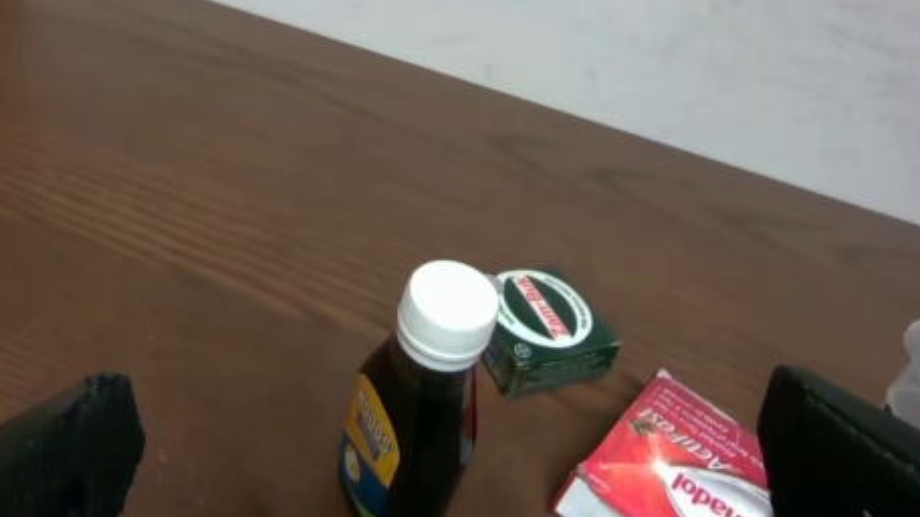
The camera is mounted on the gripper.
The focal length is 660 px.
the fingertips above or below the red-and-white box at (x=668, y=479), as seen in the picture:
Above.
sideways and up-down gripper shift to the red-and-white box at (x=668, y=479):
3.6 inches right, 5.8 inches down.
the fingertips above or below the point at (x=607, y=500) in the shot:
Above.
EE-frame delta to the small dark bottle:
0.3 inches left, 3.6 inches down, 3.2 inches forward.
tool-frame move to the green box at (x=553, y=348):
2.3 inches right, 5.6 inches down, 6.9 inches forward.
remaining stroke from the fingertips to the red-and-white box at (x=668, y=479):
4.2 inches.
